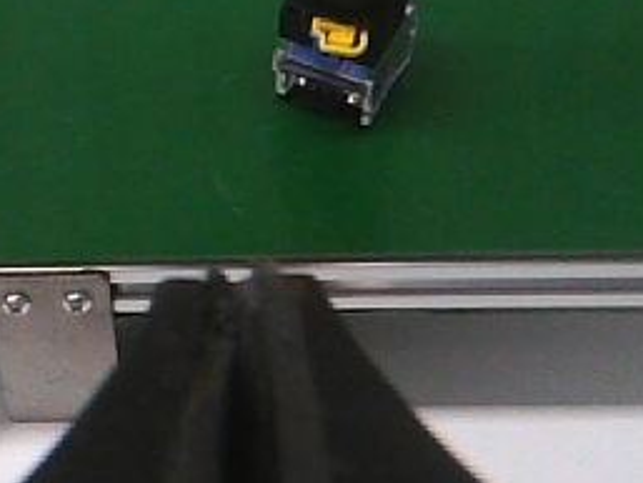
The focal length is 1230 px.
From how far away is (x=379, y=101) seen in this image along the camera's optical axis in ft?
1.135

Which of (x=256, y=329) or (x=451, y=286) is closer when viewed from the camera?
(x=256, y=329)

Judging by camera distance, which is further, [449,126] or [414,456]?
[449,126]

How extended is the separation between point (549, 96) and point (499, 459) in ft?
0.342

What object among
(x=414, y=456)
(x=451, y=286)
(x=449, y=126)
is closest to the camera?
(x=414, y=456)

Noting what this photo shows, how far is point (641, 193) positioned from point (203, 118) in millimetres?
121

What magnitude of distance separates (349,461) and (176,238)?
0.799 ft

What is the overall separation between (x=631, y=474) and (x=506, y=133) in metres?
0.102

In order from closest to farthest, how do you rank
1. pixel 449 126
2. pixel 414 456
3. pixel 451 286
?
pixel 414 456, pixel 451 286, pixel 449 126

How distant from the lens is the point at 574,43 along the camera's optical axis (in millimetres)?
373

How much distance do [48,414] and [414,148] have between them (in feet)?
0.428

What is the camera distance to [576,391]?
0.382m

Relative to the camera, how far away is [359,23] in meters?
0.323

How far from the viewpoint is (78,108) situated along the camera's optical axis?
0.349 metres

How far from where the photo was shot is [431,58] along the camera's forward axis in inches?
14.45

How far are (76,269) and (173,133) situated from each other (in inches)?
2.01

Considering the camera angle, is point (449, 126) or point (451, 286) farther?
point (449, 126)

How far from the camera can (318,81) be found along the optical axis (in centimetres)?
34.1

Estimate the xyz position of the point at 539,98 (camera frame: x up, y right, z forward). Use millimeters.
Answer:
(41, 63, 358)

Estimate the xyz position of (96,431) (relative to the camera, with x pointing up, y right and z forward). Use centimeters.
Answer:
(-1.2, -1.5, 8.3)

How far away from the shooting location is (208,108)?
35.1 centimetres

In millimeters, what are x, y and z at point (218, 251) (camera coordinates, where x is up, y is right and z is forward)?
(-3, -26, 319)

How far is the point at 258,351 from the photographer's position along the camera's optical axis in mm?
97
